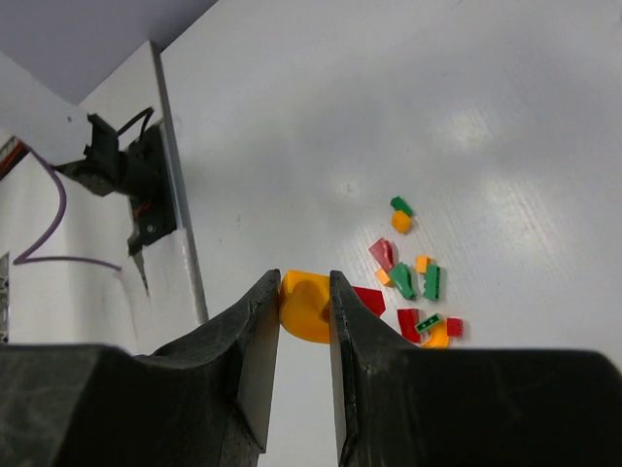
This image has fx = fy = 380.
Prompt: Is the surface at x=73, y=151 nearer to the point the photo was taken from than the surface at x=604, y=199? Yes or no?
Response: no

Prompt: Is the surface at x=130, y=230 nearer to the point the photo was taken from than the surface at x=523, y=194? Yes or no?
Response: no

Prompt: Is the surface at x=355, y=89 nearer to the point the photo was taken from than the surface at x=508, y=101? Yes or no?
Response: no

